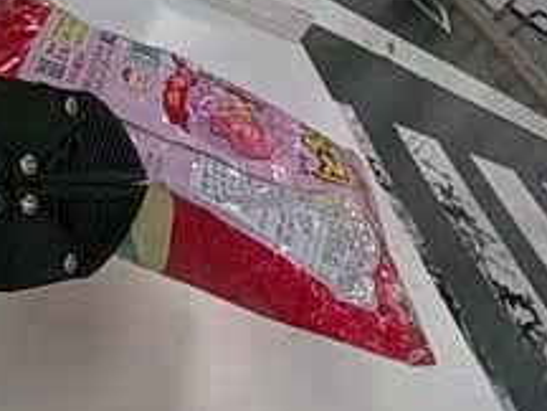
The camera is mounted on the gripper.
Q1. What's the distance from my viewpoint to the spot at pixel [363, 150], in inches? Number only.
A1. 99

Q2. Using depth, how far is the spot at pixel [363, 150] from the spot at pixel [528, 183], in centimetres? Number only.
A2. 185

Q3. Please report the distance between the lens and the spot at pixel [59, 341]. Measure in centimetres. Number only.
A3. 31

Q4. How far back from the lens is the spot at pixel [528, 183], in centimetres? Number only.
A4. 374

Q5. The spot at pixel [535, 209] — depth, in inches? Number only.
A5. 136

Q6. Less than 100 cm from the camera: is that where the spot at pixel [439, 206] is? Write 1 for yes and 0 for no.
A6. 0

